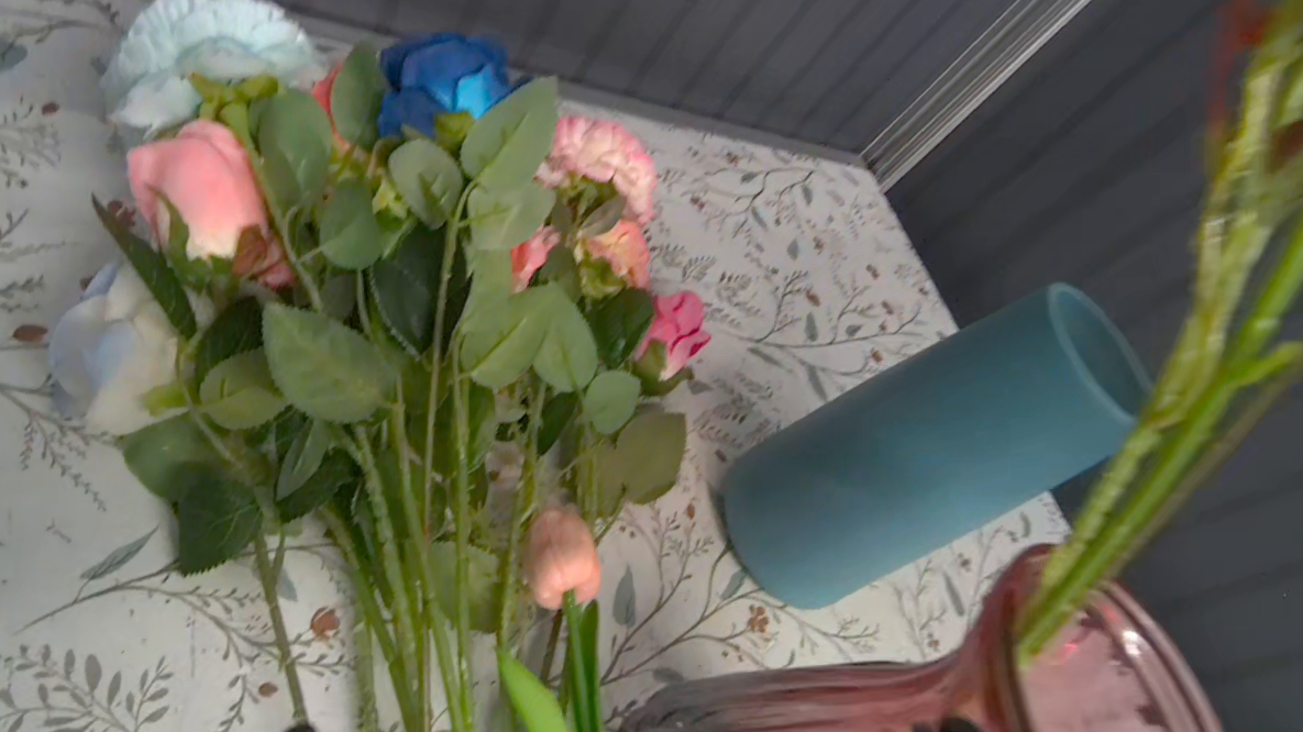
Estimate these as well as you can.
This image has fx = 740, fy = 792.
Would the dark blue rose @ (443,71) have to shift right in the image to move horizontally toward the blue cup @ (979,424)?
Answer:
Yes
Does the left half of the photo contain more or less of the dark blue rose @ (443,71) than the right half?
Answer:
More
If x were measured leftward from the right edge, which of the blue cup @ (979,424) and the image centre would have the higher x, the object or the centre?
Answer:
The centre
